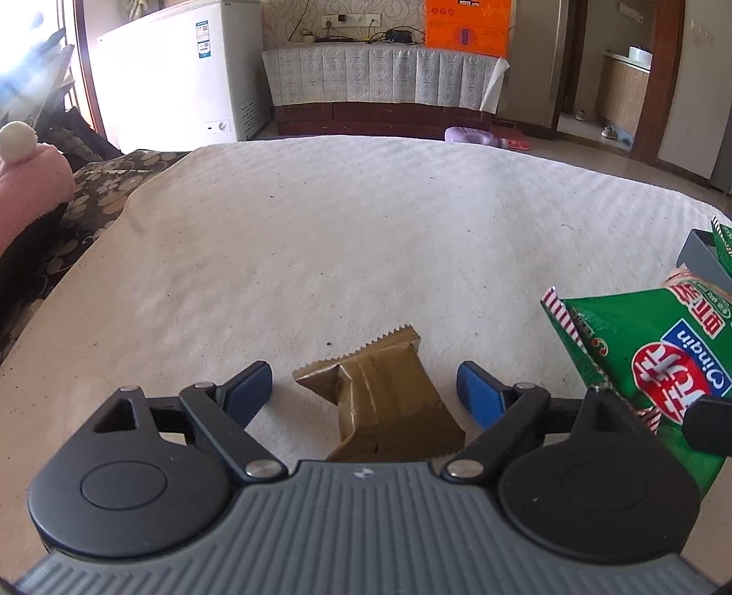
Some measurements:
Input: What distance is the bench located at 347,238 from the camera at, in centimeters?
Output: 24.3cm.
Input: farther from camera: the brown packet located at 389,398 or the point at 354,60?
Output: The point at 354,60.
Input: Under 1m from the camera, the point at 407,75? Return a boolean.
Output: False
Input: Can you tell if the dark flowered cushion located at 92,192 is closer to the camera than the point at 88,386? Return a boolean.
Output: False
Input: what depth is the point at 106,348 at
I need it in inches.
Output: 6.6in.
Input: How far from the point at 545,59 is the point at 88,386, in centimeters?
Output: 232.9cm.
